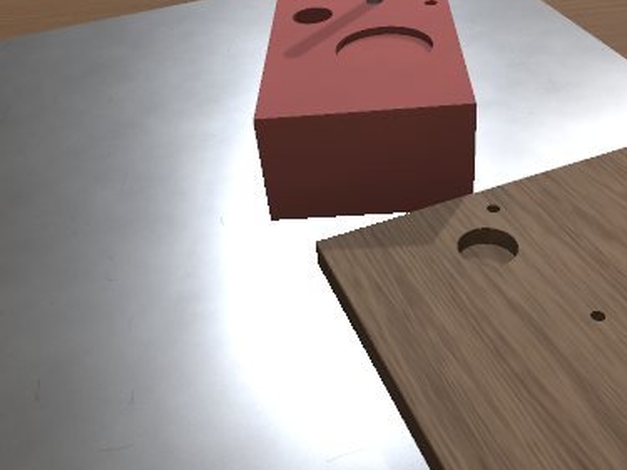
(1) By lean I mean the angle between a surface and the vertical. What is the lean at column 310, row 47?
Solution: 90°.
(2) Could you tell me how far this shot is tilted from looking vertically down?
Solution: 51°.
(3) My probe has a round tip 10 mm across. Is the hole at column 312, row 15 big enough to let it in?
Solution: Yes.
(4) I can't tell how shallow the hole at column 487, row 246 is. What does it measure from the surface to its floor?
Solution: 8 mm.
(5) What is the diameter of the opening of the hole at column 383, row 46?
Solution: 44 mm.
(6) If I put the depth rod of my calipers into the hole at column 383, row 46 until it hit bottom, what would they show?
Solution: 4 mm.
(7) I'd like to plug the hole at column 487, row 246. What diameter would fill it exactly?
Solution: 23 mm.
